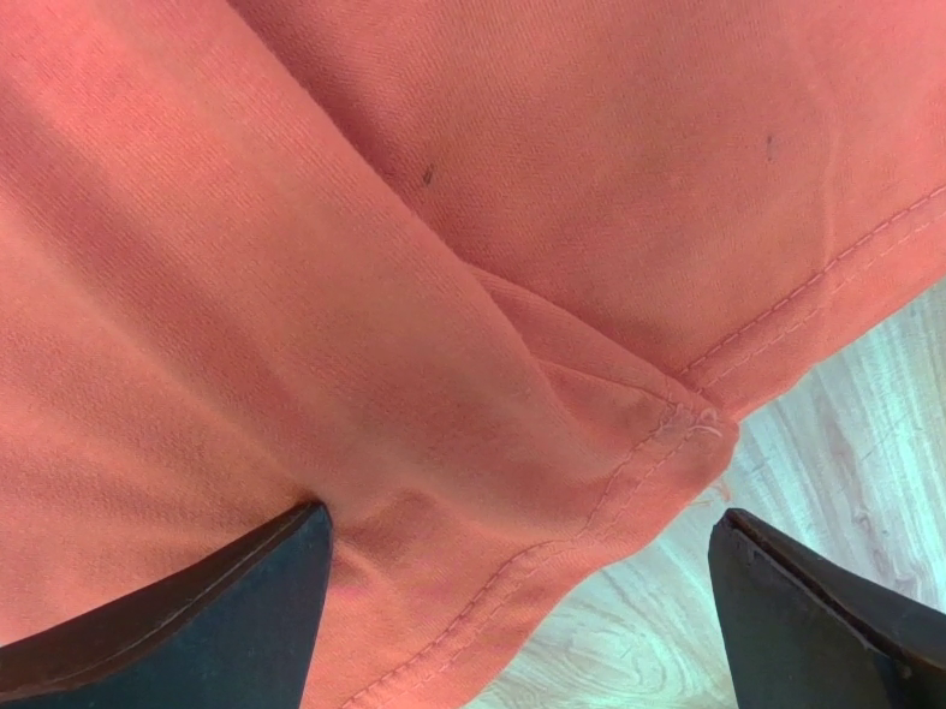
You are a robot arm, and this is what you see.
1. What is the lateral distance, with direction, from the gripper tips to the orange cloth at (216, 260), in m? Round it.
0.04 m to the left
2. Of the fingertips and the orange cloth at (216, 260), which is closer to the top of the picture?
the orange cloth at (216, 260)
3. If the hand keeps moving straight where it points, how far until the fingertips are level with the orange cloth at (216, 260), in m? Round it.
0.01 m
